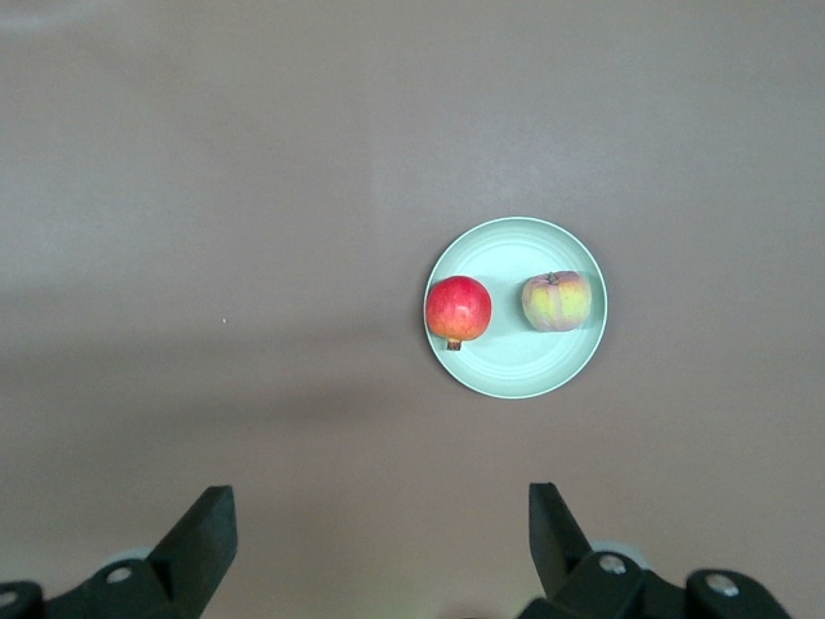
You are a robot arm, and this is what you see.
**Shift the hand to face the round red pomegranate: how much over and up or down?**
6.4cm right, 2.2cm up

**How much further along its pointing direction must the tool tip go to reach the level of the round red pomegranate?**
40.3cm

